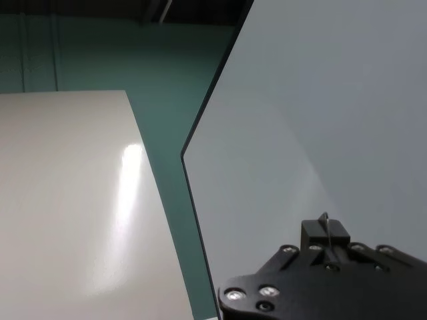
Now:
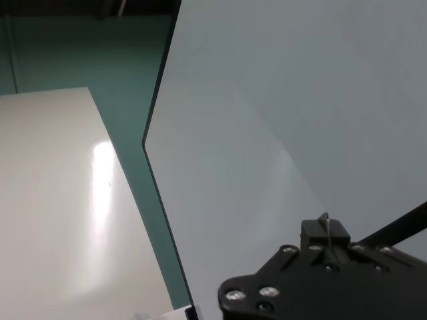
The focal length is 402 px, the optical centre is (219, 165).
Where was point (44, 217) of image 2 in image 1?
[75, 214]
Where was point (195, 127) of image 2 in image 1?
[242, 148]
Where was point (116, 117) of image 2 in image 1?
[149, 122]
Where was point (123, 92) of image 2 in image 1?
[158, 98]
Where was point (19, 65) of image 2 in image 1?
[61, 64]
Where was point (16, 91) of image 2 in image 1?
[56, 89]
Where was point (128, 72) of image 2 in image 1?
[164, 78]
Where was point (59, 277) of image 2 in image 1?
[85, 275]
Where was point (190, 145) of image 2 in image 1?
[234, 163]
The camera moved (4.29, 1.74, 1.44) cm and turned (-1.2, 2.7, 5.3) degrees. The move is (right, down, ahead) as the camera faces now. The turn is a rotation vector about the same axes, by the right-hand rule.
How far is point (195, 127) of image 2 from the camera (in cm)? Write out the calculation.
In image 1: (242, 148)
Lens distortion: small
Without the rotation = (242, 148) rotated by (1.2, -2.7, -5.3) degrees = (221, 138)
Parallax in x = 221 - 195 = 26 px
Pixels from centre = 221 - 219 = 2 px
Depth = (focal length × move right - pixels from centre × move ahead) / parallax = (402 × 4.29 - 2 × 1.44) / 26 = (1724.58 - 2.88) / 26 = 1721.7 / 26 = 66.2 cm
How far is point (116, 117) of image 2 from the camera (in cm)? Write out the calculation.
In image 1: (149, 122)
Lens distortion: small
Without the rotation = (149, 122) rotated by (1.2, -2.7, -5.3) degrees = (125, 121)
Parallax in x = 125 - 116 = 9 px, too small to triangulate
Depth ≈ 219.4 cm
